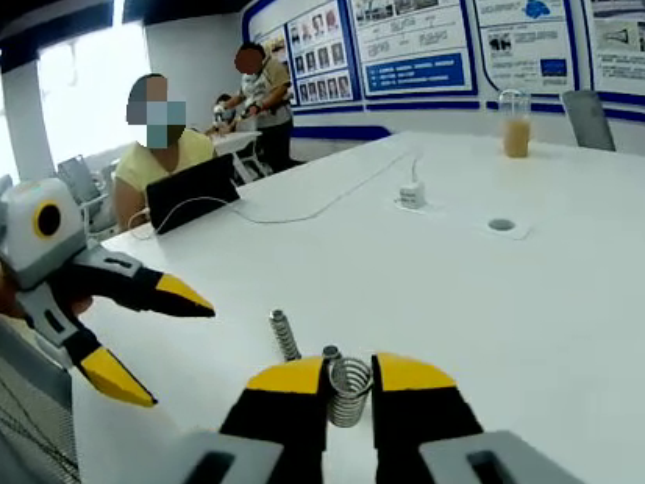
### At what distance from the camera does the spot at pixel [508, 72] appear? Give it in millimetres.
I'd say 1678 millimetres.

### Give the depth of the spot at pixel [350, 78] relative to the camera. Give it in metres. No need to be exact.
Maybe 2.90 metres.

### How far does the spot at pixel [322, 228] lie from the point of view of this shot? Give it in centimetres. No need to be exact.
I'd estimate 55 centimetres.

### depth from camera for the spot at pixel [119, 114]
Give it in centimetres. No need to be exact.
370 centimetres.

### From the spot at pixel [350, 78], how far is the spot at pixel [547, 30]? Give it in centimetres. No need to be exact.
roughly 196 centimetres

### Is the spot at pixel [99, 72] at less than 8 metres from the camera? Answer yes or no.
Yes.

